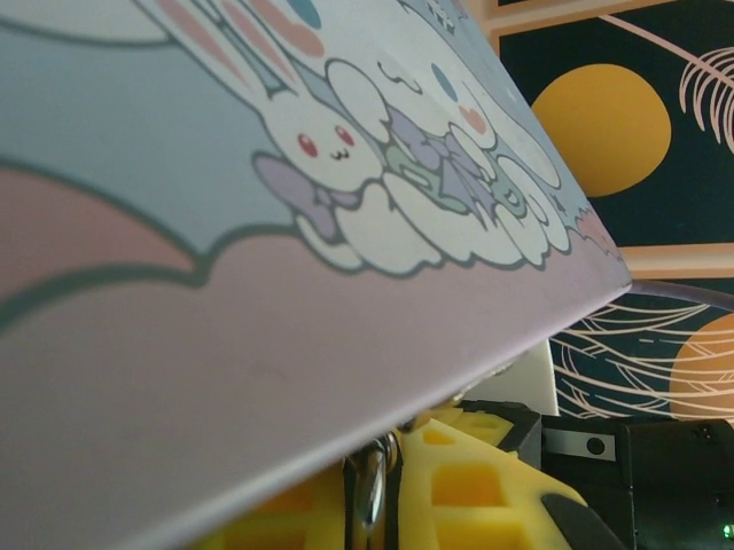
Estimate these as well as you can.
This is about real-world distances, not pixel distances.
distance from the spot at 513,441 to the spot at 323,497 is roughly 83 millimetres
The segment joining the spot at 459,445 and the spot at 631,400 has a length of 611 millimetres.
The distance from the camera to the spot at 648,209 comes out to 573 millimetres.
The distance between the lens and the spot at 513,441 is 128 millimetres.
